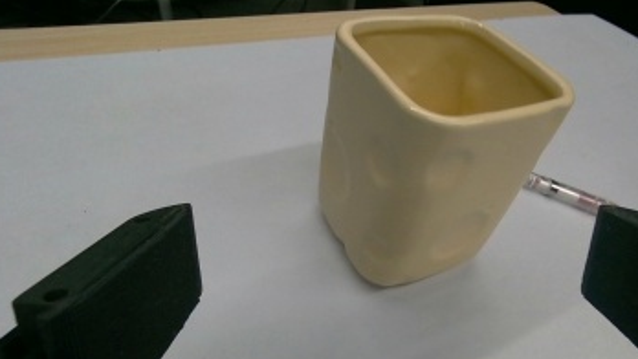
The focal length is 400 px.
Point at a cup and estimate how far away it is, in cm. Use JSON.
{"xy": [435, 151], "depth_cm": 14.1}
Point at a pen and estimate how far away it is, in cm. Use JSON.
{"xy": [567, 191], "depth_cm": 28.1}
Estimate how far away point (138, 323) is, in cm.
6.8
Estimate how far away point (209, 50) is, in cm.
34.2
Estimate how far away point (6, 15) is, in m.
1.359
